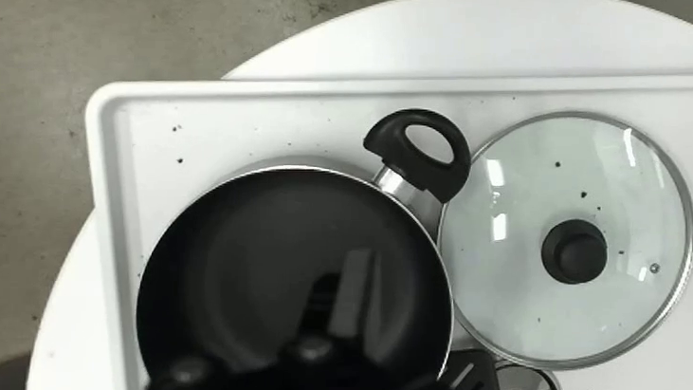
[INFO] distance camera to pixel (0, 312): 158.7 cm
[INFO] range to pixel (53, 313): 69.9 cm
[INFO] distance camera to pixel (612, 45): 60.3 cm
